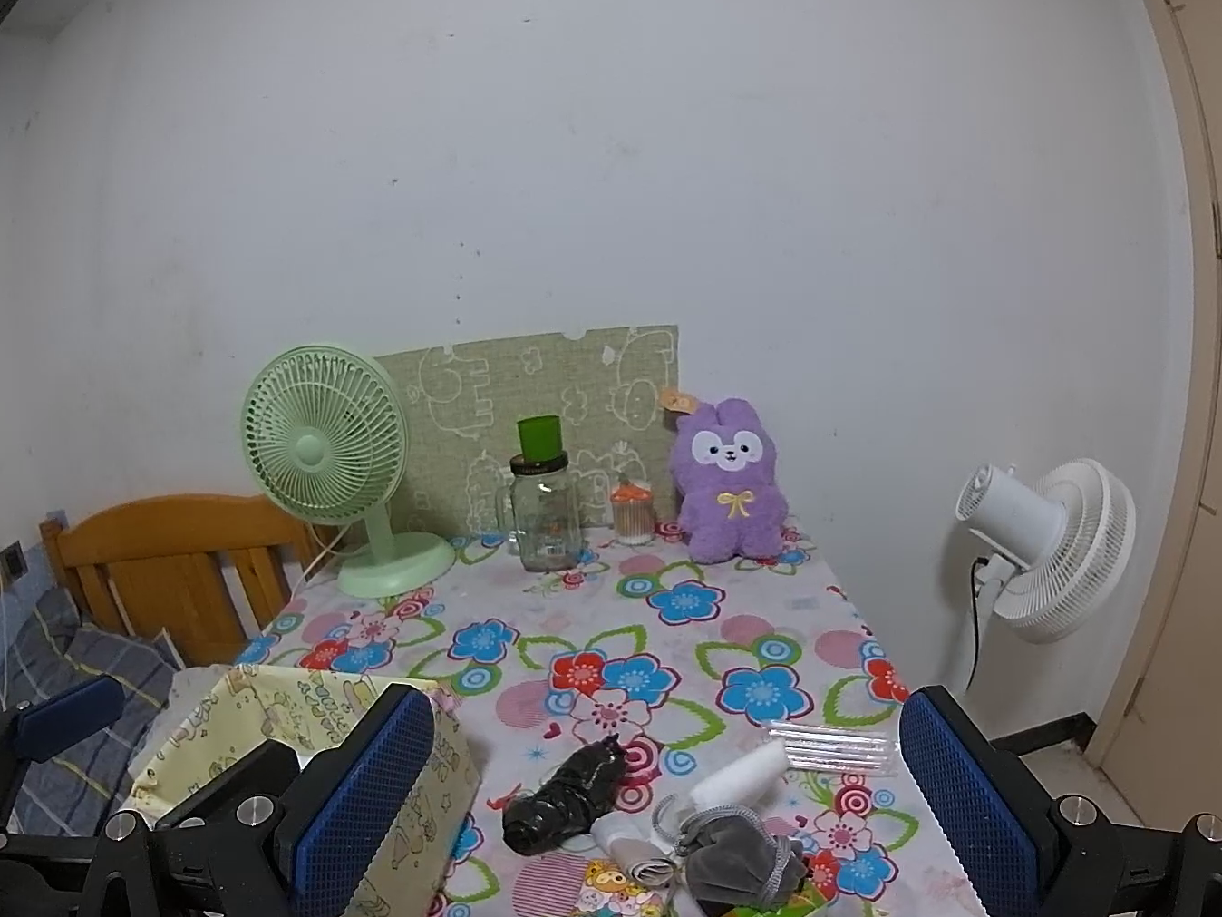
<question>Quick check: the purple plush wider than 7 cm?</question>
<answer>yep</answer>
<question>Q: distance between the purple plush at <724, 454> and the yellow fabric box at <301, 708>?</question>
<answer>54.7 cm</answer>
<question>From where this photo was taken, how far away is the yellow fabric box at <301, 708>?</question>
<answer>34.0 cm</answer>
